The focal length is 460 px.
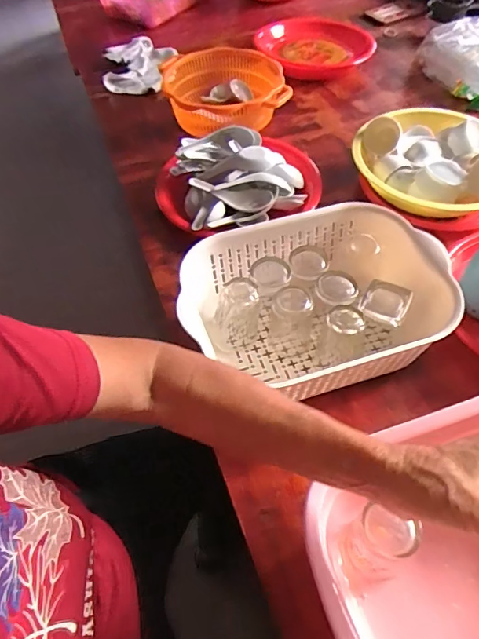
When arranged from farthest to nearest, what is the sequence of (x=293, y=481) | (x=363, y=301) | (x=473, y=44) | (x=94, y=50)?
(x=94, y=50), (x=473, y=44), (x=363, y=301), (x=293, y=481)

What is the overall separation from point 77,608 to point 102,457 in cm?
29.5

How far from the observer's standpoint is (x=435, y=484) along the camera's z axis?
280 mm

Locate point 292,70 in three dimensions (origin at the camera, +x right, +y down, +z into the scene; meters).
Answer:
(0.113, -0.530, 0.979)

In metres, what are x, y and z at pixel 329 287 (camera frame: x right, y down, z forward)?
(0.107, -0.038, 0.547)

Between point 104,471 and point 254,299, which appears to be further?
point 104,471

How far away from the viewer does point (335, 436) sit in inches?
12.37

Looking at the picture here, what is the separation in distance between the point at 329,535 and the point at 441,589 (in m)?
0.106

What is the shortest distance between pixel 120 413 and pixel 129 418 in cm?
1.3

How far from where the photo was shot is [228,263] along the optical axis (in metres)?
0.593

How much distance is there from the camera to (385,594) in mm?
413

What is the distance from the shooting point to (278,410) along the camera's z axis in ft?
1.084

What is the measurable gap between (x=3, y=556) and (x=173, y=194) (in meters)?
0.639

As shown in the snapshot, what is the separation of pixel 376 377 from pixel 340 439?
0.243 metres

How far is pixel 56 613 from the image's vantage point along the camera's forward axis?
0.319 metres

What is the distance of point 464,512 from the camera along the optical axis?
268 mm

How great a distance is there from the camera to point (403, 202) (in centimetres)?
67.5

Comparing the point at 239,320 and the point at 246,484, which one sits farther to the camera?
the point at 239,320

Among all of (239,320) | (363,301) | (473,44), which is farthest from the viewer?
(473,44)

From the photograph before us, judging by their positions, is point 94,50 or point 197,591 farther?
point 94,50

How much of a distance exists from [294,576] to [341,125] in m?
0.779

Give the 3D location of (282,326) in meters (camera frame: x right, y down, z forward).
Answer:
(0.055, 0.010, 0.594)

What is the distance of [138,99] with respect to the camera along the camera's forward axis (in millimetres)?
999
